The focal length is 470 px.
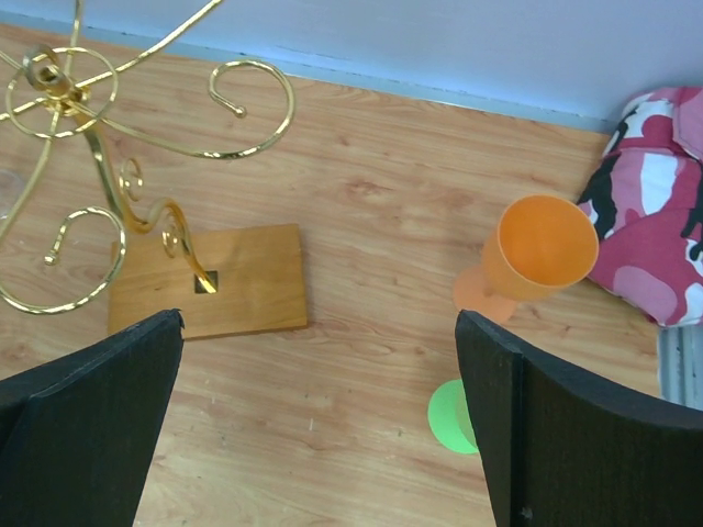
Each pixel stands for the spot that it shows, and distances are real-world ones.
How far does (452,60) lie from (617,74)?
19.9 centimetres

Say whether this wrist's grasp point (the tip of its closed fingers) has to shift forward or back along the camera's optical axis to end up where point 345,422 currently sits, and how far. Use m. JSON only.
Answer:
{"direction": "forward", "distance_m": 0.338}

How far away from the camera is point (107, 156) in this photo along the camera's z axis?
0.274 m

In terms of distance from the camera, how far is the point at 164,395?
13.4 centimetres

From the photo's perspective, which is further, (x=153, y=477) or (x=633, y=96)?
(x=633, y=96)

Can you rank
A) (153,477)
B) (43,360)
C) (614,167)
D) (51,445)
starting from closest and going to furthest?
(51,445), (153,477), (43,360), (614,167)

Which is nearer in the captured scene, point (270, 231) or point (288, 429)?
point (288, 429)

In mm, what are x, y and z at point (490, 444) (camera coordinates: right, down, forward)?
(35, 45, 119)

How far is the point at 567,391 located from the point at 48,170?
65.3 cm

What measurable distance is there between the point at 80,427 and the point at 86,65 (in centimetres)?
68.9

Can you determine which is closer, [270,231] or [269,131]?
[270,231]

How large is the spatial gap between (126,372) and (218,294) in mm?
408

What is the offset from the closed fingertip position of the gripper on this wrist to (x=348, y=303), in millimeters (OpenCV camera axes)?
(8, 26, 382)

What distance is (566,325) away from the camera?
53.4 centimetres

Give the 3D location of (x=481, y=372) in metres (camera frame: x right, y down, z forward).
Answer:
(0.034, 0.029, 0.125)

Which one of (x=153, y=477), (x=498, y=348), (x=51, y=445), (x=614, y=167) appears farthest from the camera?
(x=614, y=167)

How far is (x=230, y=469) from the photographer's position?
1.530 ft

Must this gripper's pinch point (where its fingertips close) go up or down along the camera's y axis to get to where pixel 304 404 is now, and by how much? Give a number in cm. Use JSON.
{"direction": "down", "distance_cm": 12.8}

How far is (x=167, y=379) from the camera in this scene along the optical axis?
13.7 centimetres

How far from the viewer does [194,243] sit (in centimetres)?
52.7

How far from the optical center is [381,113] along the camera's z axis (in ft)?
2.041

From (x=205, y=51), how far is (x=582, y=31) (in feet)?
1.578

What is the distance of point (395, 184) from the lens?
586 mm

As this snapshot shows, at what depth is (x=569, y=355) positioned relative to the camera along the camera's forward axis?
52.3cm

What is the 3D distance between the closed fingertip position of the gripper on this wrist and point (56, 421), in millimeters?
79

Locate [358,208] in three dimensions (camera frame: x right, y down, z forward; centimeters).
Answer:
(0.8, -6.7, 57.3)

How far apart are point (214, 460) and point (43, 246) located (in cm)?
31.8
